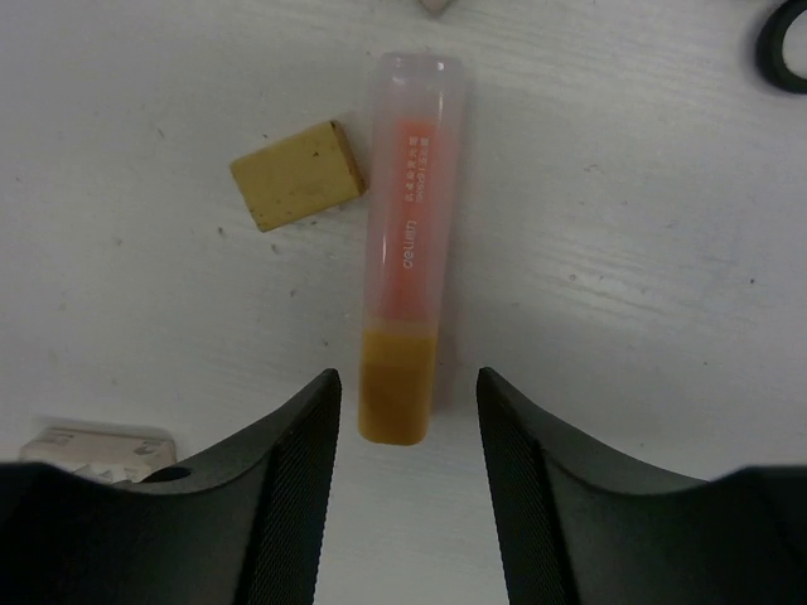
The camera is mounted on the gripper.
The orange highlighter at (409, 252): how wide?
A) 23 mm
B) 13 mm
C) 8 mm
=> A) 23 mm
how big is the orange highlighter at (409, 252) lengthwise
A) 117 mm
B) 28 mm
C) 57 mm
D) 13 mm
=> A) 117 mm
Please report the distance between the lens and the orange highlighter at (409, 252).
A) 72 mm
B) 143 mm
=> B) 143 mm
